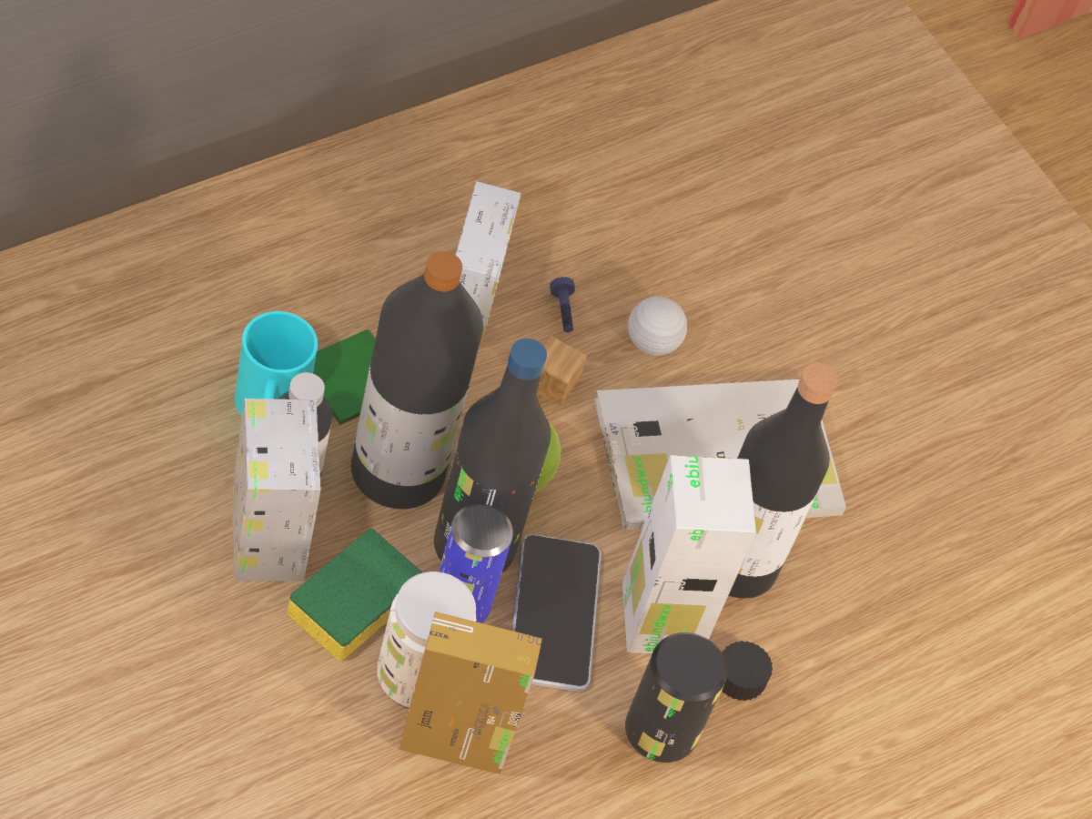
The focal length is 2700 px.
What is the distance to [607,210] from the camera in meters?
2.692

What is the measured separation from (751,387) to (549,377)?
201mm

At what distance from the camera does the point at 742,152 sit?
2.765 metres

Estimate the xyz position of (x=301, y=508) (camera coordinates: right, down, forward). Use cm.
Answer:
(-20.7, 8.4, 229.3)

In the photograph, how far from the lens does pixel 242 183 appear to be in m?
2.634

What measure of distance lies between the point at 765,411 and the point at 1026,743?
15.63 inches

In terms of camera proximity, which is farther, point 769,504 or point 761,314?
point 761,314

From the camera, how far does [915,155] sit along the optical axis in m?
2.802

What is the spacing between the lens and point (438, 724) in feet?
7.451

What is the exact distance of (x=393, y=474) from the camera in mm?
2409

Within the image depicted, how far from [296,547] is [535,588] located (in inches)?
8.86

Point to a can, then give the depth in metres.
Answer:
(478,552), 2.288 metres

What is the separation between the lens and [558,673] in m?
2.378

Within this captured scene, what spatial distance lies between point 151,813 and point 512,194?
0.689 meters

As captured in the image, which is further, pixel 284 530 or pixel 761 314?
pixel 761 314

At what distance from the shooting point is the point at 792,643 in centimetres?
244.5

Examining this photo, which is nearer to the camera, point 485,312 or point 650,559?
point 650,559

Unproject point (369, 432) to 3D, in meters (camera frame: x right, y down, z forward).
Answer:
(-0.156, 0.021, 2.387)
